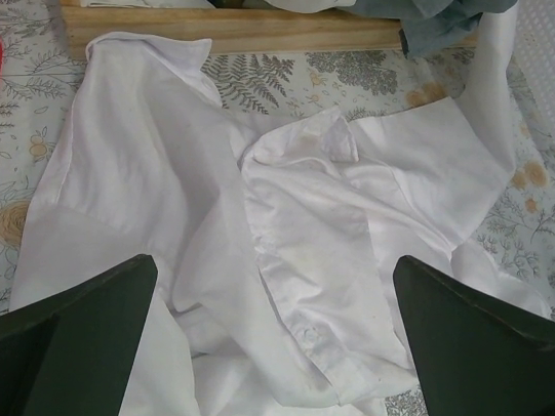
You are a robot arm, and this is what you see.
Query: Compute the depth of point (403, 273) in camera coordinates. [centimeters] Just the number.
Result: 14.0
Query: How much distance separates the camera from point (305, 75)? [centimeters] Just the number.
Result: 46.6
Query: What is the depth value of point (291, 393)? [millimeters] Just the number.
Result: 264
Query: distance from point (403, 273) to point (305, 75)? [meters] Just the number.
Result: 0.371
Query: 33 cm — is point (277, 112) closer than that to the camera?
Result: Nope.
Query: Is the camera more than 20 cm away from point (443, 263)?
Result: Yep.
